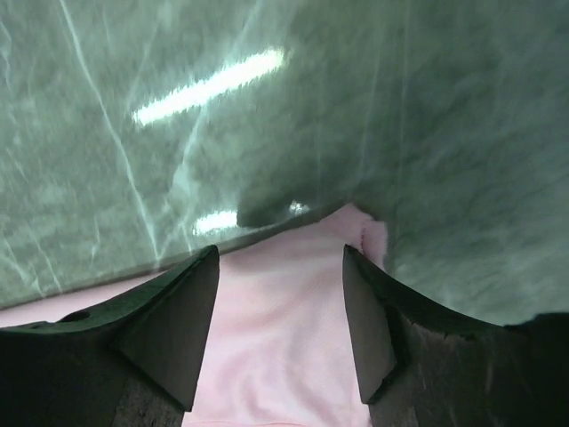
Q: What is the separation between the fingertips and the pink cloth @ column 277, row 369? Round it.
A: About 4 in from the pink cloth @ column 277, row 369.
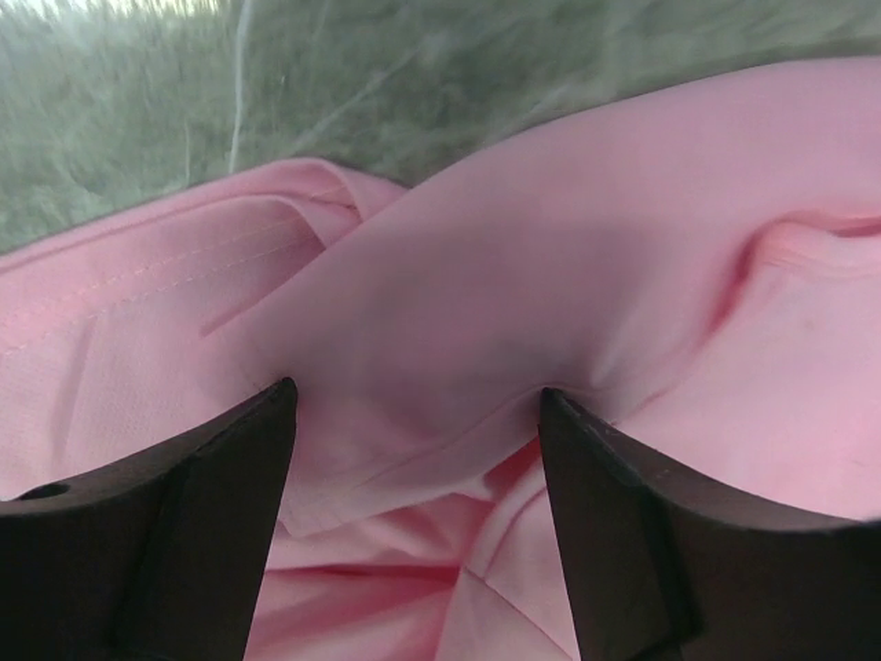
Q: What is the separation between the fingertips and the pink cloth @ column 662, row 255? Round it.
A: About 3 in from the pink cloth @ column 662, row 255.
